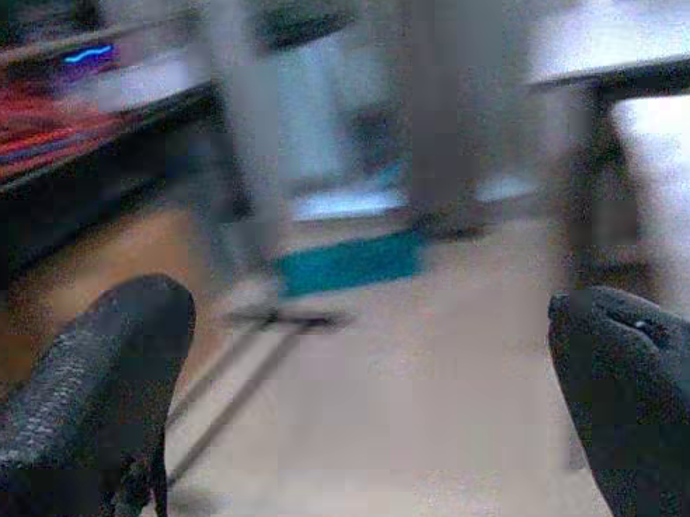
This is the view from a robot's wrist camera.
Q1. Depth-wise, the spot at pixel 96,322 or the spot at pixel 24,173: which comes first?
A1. spot at pixel 96,322

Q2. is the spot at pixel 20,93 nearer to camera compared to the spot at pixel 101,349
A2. no

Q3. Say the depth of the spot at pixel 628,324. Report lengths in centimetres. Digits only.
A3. 7.8

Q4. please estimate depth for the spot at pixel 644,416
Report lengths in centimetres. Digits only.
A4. 7.4

